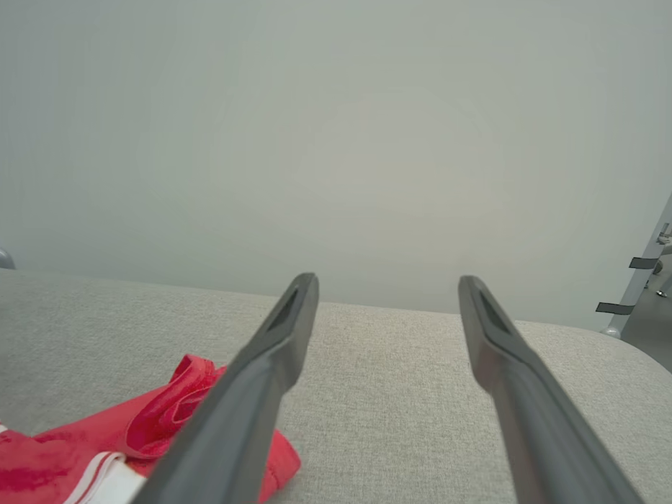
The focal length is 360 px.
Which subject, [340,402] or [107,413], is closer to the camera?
[107,413]

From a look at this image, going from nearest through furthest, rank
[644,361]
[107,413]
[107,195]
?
[107,413] → [644,361] → [107,195]

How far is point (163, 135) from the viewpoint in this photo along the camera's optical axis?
574 millimetres

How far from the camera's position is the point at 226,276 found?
67.0 cm

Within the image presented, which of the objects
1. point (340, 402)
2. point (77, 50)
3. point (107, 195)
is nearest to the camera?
point (340, 402)

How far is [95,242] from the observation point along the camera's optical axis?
0.687m

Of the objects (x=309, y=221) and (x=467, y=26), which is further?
(x=309, y=221)

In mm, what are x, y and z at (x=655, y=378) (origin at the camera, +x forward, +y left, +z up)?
(326, -331, -132)

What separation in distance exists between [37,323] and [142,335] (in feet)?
0.325

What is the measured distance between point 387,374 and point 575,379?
0.182m

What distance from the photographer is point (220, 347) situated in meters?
0.323

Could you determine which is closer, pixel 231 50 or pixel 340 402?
pixel 340 402

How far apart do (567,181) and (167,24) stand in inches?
24.15

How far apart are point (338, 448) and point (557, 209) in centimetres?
48.6

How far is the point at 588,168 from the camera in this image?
1.585 ft

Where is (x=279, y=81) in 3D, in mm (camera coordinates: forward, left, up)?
(508, 78, 241)

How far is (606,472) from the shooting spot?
49 millimetres

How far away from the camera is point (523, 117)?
1.542 ft

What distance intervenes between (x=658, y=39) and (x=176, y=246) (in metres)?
0.790

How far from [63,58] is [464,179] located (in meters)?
0.622

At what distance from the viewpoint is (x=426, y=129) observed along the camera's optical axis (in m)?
0.500

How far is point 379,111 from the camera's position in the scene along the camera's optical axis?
1.644 ft

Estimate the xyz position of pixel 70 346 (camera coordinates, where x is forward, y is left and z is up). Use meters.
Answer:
(0.313, 0.220, -0.079)
